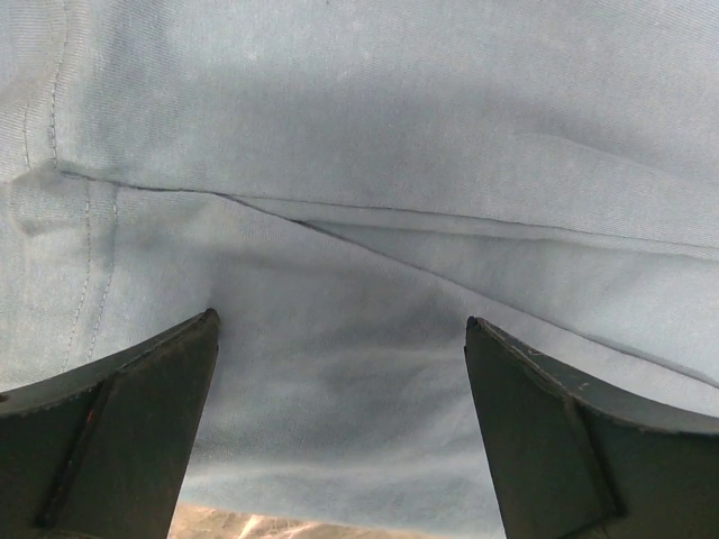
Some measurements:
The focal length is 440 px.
Q1. Where along the depth axis is the surface at x=708, y=335, counting from the camera?
A1. 18.8 cm

Q2. Which would the camera see as farther away: the surface at x=520, y=375 or the surface at x=224, y=193?
A2. the surface at x=224, y=193

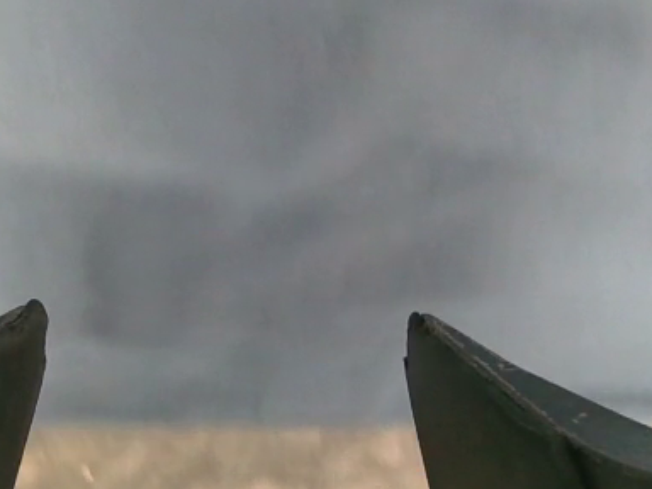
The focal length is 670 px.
Q3. Where along the depth axis is the surface at x=620, y=309, counting from the camera?
A3. 21.5 cm

Q4. Which would the camera see as farther away: the surface at x=420, y=394 or the surface at x=377, y=163?
A4. the surface at x=377, y=163

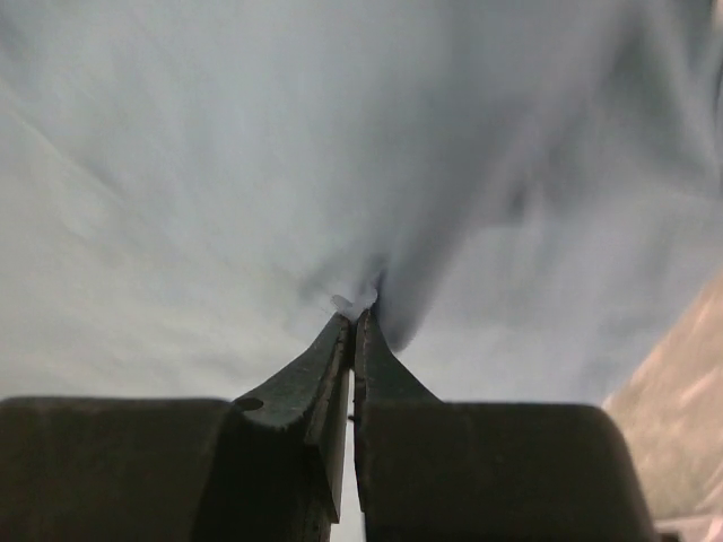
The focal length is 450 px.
Q5. Where along the depth axis is the surface at x=543, y=373, counting from the camera?
A5. 23.1 cm

Q6. Which would the camera see as farther away: the surface at x=223, y=149 or the surface at x=189, y=346?
A6. the surface at x=189, y=346

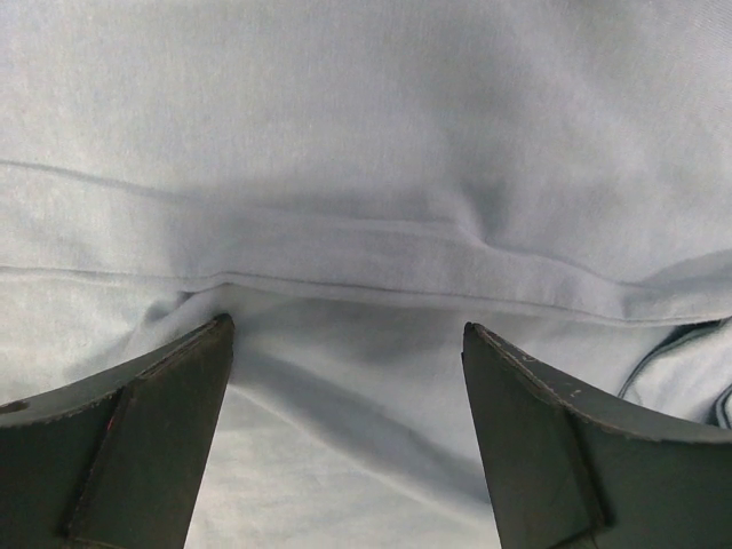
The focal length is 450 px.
Q7. Where along the depth axis is the surface at x=41, y=301, counting from the camera?
A7. 14.3 cm

Q8. Which would the camera see as farther away: the surface at x=588, y=285 or the surface at x=26, y=270?
A8. the surface at x=588, y=285

